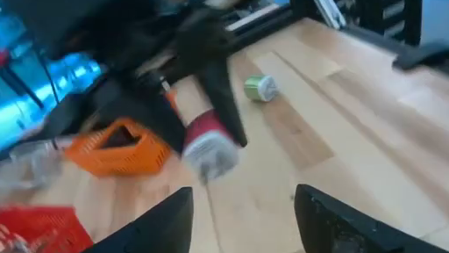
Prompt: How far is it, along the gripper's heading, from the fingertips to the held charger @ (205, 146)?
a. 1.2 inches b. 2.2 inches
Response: b.

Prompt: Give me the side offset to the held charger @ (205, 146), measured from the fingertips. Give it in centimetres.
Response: 1.9 centimetres left.

